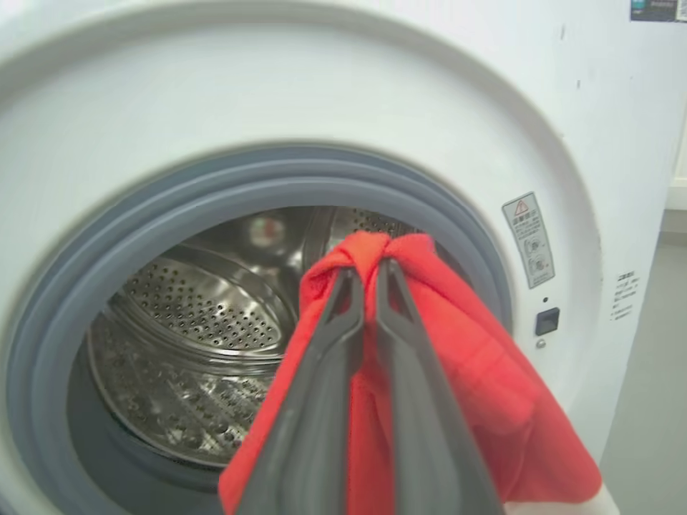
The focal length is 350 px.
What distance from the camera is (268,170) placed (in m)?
0.187

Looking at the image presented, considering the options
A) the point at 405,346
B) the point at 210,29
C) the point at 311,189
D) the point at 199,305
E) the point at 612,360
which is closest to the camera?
the point at 405,346

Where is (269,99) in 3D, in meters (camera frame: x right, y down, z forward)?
(-0.036, -0.078, 0.176)

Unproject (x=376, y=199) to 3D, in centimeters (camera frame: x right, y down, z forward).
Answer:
(1.9, -3.4, 20.7)

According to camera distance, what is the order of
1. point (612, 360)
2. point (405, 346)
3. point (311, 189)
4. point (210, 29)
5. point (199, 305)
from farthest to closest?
point (199, 305), point (612, 360), point (311, 189), point (210, 29), point (405, 346)

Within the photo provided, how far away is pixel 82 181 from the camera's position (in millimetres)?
172

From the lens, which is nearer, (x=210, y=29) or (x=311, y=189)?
(x=210, y=29)

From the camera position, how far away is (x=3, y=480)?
21.7 cm

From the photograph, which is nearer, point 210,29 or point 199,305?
point 210,29

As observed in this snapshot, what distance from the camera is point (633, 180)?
23.5 cm

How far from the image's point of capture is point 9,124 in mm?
155

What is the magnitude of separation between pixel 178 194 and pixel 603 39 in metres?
0.256

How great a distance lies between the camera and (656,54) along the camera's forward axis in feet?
0.663

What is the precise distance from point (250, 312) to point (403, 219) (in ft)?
1.617

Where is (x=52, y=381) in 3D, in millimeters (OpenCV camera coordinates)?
(-158, 68, 204)

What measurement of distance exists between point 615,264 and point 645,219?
0.138ft

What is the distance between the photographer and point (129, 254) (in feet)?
0.614

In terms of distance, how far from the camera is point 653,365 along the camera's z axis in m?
0.798

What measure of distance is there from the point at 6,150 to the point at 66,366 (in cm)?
11.5

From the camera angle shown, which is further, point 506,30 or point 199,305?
point 199,305

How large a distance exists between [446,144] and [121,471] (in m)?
0.326

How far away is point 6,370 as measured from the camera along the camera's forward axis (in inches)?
7.74

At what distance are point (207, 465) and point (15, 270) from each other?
0.886 feet
